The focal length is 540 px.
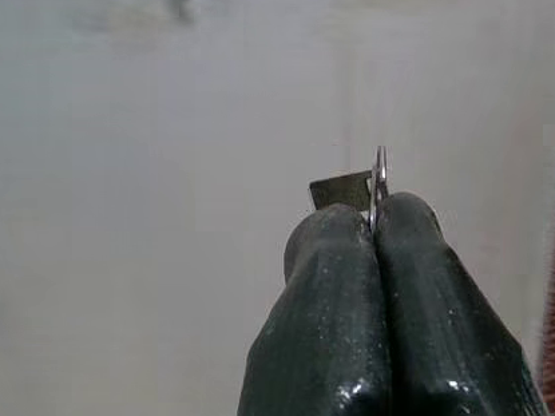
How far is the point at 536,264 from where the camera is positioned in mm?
782

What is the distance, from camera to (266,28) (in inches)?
23.42

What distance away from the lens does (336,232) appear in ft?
0.258

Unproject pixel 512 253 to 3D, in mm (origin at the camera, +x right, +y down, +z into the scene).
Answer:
(349, 67, 772)

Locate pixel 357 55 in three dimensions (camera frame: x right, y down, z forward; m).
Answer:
(0.093, -0.177, 0.617)

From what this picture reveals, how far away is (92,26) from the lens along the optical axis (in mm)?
579

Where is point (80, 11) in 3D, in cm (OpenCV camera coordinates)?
(-20.0, -20.2, 57.1)

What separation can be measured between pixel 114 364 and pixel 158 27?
1.584 feet

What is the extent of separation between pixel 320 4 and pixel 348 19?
0.117ft

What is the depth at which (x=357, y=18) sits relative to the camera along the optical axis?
0.597m

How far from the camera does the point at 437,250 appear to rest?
0.237 feet

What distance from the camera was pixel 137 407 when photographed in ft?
2.742

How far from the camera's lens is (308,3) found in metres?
0.586

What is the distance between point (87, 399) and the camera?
32.52 inches
